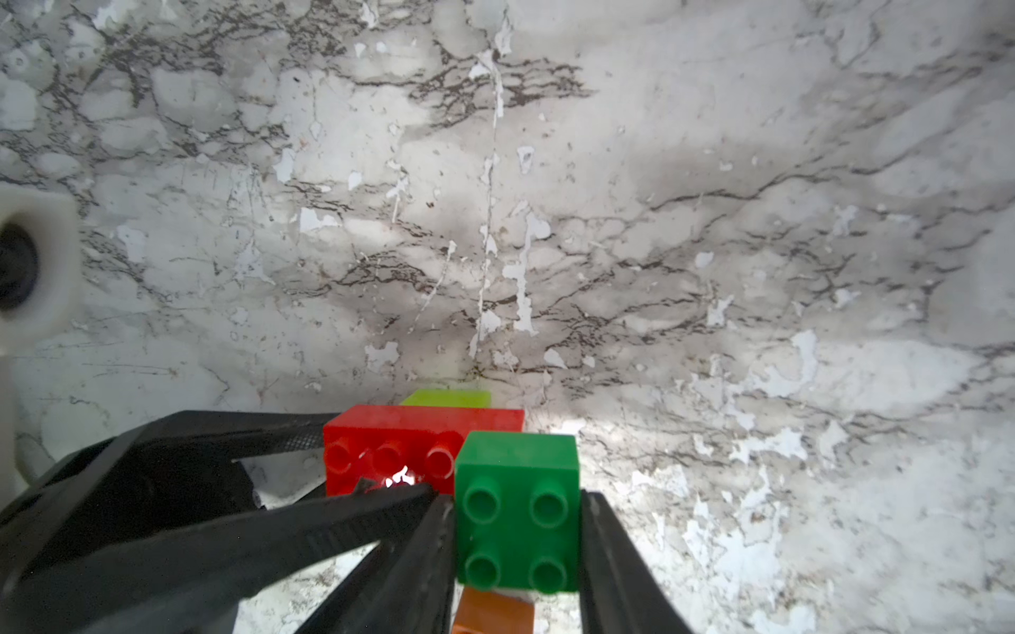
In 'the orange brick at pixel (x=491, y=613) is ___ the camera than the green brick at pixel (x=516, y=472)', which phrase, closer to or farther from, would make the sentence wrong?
closer to
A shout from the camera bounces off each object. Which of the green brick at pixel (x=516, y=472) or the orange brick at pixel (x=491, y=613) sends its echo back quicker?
the green brick
